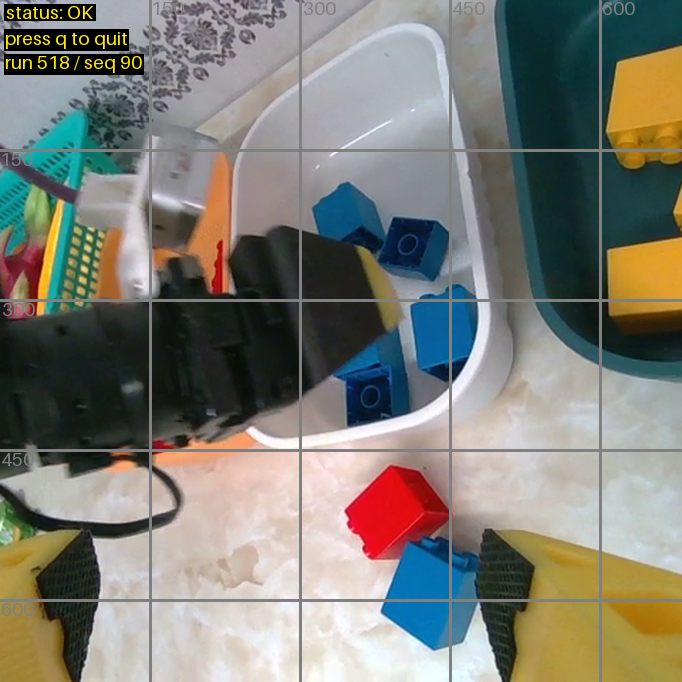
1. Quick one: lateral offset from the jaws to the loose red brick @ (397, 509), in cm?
right: 5.7
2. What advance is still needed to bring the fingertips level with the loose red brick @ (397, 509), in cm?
15.1
